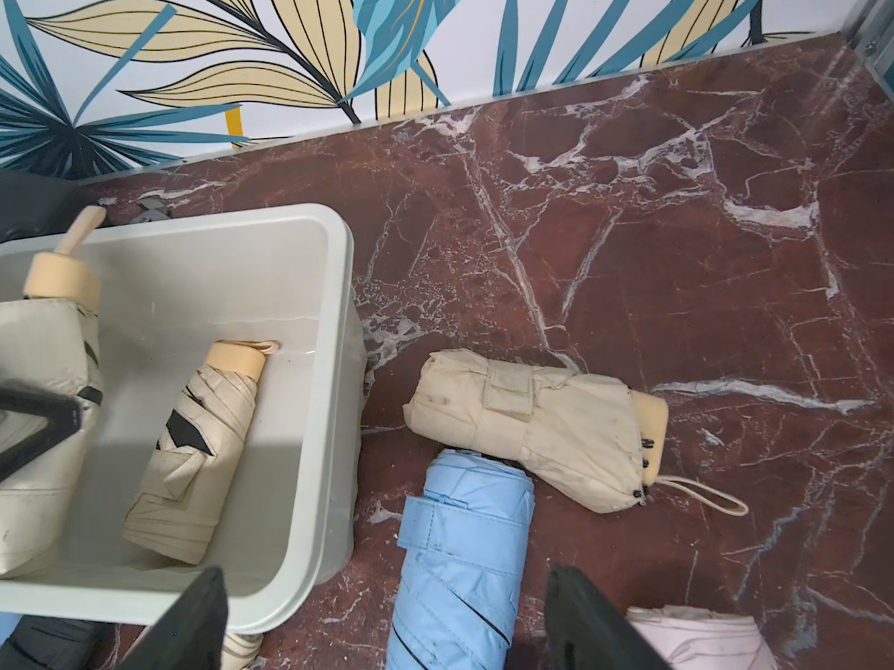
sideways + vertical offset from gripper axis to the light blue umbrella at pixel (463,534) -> Right: 0.045 m; down: 0.140 m.
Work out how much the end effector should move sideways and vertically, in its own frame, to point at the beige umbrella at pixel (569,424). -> Right: 0.111 m; down: 0.083 m.
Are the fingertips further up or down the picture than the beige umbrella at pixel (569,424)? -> Down.
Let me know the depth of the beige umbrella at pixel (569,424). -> 0.278 m.
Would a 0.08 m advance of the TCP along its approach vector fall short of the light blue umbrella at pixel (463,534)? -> Yes.
